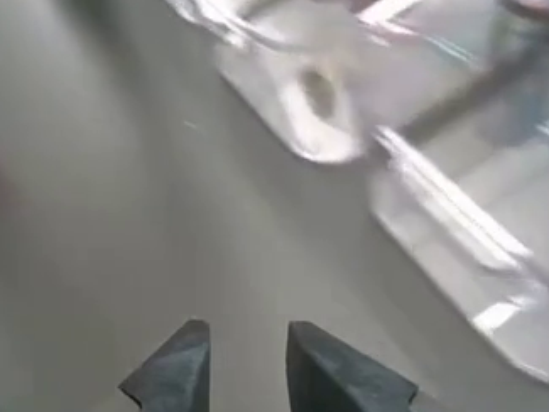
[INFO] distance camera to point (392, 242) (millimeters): 314
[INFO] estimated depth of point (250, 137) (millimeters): 373
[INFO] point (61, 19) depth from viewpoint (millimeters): 486
